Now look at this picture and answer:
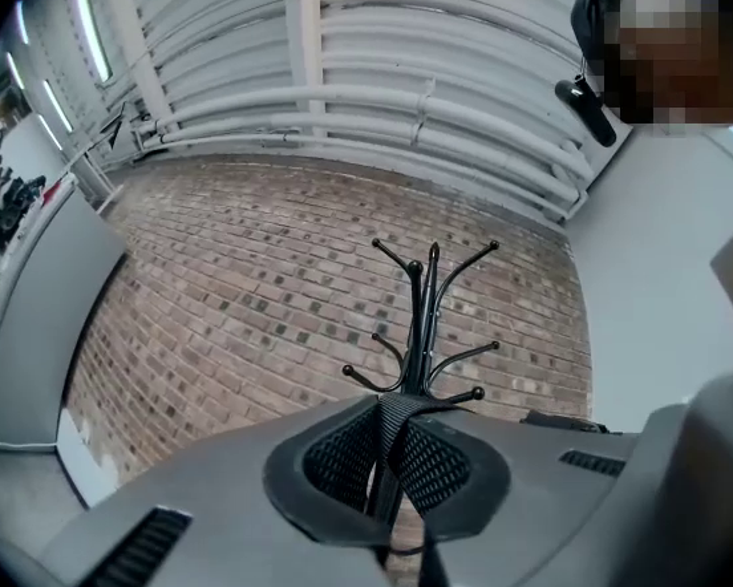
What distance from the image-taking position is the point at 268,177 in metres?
1.074

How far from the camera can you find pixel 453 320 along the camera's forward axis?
69.2cm

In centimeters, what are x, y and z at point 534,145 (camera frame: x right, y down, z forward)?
(77.5, -70.7, 63.6)

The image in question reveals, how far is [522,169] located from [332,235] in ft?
3.335

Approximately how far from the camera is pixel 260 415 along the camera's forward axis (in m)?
0.536

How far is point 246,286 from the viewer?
736 millimetres

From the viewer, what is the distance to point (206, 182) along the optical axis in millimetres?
1086

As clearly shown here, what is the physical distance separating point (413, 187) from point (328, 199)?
0.481 metres

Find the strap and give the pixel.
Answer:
(393, 430)

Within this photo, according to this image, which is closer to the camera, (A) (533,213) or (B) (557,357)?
(B) (557,357)

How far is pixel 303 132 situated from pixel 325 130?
169 mm

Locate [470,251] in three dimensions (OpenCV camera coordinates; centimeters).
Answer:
(47.8, -19.6, 84.5)

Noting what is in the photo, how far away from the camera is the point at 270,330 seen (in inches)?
26.06

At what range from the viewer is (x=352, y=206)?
3.115ft

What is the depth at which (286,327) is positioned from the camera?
66.8 cm

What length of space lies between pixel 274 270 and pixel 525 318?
1060 mm

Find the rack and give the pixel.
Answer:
(425, 319)

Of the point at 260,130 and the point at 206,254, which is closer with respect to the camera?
the point at 206,254

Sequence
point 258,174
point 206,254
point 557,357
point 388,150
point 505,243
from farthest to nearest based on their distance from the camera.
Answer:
point 258,174 > point 388,150 > point 505,243 > point 206,254 > point 557,357
